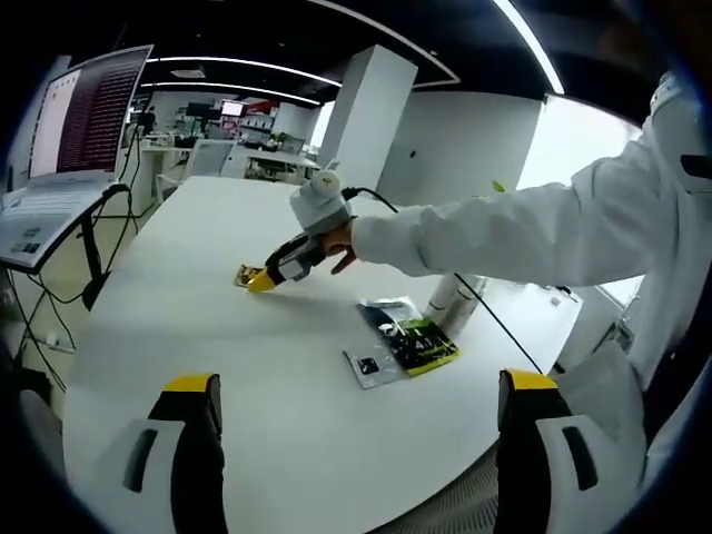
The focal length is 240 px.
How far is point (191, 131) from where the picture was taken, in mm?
~3534 millimeters
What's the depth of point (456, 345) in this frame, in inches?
~14.3 inches
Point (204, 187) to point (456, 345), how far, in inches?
~35.9 inches
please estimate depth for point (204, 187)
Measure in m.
~0.689 meters
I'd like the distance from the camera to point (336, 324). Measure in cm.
~33.1 centimeters
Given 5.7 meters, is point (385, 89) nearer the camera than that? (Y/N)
Y
